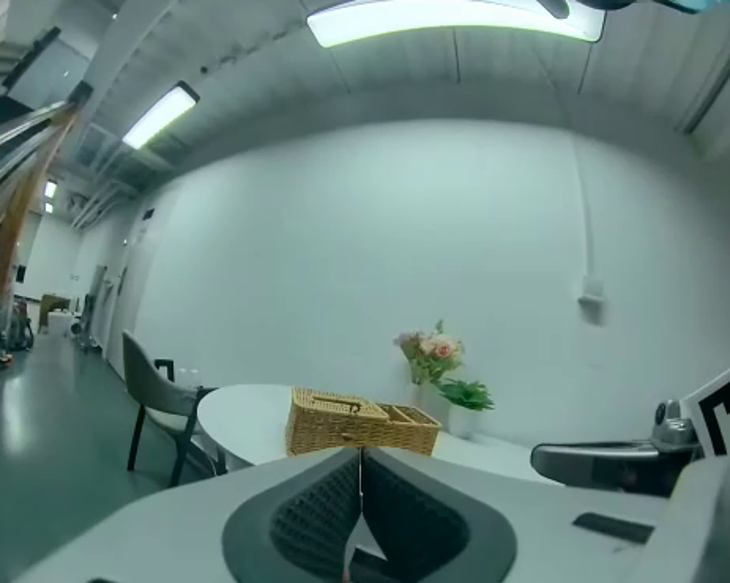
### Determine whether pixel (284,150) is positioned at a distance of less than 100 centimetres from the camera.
No.

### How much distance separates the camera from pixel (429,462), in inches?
3.2 inches.

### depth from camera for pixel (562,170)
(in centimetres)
88.6 centimetres.

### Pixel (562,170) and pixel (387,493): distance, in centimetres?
136.9 centimetres.

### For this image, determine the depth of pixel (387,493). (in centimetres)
7.5 centimetres.

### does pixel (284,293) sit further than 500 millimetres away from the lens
Yes.

